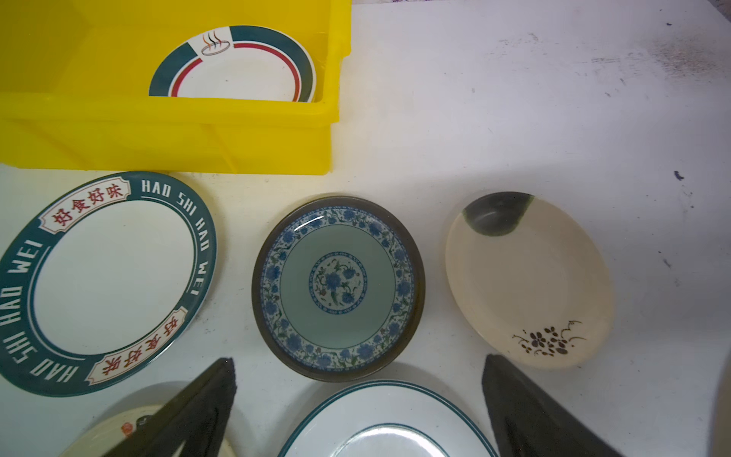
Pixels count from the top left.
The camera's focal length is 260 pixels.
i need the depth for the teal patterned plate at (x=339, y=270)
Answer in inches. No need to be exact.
9 inches
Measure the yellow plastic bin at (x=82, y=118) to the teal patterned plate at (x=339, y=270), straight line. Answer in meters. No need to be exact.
0.23 meters
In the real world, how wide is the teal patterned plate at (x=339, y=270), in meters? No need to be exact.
0.15 meters
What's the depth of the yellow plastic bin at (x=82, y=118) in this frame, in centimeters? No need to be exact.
19 centimeters
